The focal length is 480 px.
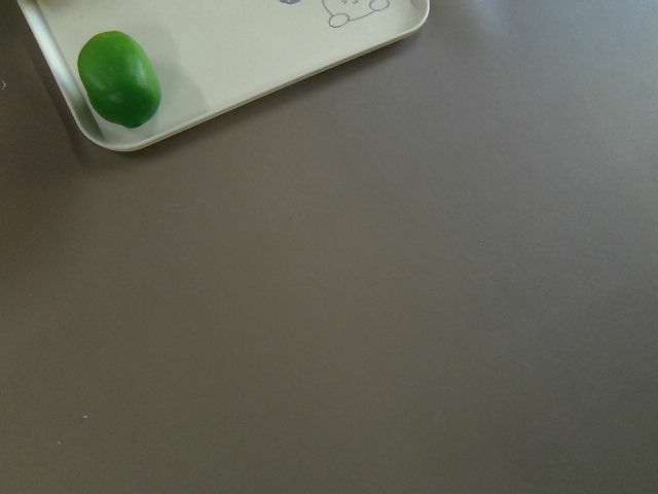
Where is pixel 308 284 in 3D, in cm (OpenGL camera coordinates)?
(-1.5, -2.6, -35.4)

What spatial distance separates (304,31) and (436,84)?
4.64 inches

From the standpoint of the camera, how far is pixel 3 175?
0.340 meters

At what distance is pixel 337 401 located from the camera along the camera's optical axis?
33.9 cm

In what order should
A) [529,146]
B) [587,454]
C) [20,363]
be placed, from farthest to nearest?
[529,146] → [587,454] → [20,363]

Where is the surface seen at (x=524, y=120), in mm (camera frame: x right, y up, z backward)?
(166, 110, -407)

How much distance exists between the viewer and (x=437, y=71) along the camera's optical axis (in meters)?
0.406

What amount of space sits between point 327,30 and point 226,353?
10.66 inches

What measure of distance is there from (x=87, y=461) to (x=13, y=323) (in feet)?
0.343

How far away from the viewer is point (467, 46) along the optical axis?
0.415 m

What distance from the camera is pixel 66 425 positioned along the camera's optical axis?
31.3cm

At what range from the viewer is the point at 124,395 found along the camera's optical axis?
32.2 centimetres

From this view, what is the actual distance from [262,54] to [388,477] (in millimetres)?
333

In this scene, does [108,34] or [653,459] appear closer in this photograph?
[108,34]

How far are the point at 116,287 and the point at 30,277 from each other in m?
0.058

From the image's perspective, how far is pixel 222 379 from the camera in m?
0.332

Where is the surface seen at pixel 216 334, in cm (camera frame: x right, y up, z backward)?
(-8.0, -6.0, -33.7)

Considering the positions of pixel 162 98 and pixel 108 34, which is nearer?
pixel 108 34

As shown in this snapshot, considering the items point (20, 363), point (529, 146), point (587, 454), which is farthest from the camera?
point (529, 146)

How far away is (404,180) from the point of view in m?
0.381

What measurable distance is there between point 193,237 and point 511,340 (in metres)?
0.251

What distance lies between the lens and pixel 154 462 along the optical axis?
31.5 centimetres
